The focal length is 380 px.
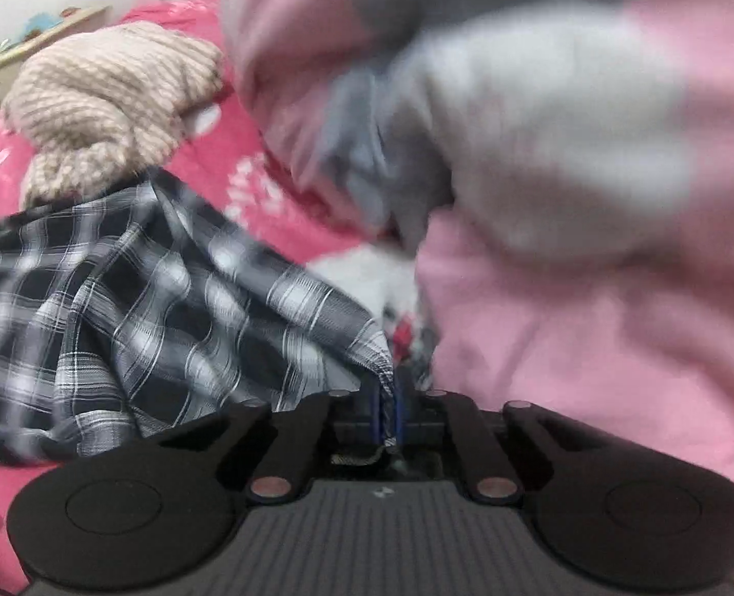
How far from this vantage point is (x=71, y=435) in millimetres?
128

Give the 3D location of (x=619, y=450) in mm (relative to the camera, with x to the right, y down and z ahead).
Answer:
(51, 31, 61)

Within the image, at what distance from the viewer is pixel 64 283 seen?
17.6 centimetres

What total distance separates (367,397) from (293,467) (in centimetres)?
4.2

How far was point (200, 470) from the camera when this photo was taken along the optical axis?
0.202ft

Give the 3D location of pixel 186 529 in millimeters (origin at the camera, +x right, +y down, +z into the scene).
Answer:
(-28, 35, 46)

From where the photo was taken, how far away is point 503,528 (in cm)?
4.8

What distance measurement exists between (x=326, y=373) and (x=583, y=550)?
0.429ft

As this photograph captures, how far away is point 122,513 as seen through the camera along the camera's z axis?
0.154 feet

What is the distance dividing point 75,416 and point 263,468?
0.133 metres

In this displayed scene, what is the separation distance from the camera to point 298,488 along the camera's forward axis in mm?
60

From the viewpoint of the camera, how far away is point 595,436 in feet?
0.227

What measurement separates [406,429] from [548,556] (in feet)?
0.176

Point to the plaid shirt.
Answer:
(135, 301)

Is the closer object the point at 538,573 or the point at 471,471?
the point at 538,573

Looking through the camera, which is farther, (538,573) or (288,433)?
(288,433)

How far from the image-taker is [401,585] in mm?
39
